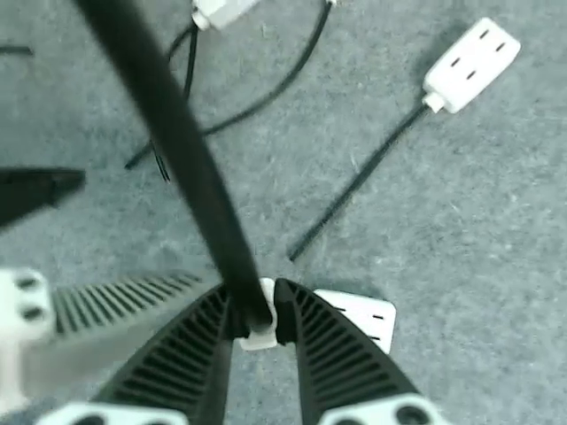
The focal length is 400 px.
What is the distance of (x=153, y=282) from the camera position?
0.13 m

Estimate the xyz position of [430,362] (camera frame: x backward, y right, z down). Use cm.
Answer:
(-23.4, 7.9, 8.7)

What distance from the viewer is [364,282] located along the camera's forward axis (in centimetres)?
24.3

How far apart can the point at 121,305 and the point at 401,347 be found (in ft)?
0.57

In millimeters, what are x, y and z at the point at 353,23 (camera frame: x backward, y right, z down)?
(-264, 39, -125)

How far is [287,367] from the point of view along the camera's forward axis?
248mm

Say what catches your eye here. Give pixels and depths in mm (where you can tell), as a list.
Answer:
- cord (167, 132)
- outlet (357, 321)
- plug (256, 336): 119 mm

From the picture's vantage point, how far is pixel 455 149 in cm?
24.3

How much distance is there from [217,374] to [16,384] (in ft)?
0.17

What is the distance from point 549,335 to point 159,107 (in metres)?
0.24

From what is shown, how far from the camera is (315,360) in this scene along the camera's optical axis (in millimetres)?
93

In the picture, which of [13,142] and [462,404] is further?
[13,142]

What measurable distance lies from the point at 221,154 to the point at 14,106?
0.17 m

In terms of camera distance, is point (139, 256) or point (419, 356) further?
point (139, 256)

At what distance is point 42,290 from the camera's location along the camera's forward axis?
10.3 cm

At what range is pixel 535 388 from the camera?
0.733 ft

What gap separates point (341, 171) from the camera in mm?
253

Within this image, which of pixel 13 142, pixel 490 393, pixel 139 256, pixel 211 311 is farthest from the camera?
pixel 13 142
